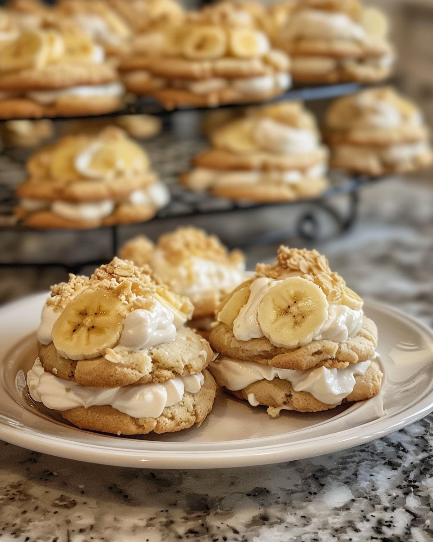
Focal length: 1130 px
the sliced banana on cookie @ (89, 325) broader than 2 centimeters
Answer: Yes
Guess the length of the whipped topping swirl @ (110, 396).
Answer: 7 centimeters or so.
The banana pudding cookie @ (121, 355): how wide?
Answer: Probably around 8 centimeters.
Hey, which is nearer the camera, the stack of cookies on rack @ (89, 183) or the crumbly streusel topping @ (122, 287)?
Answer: the crumbly streusel topping
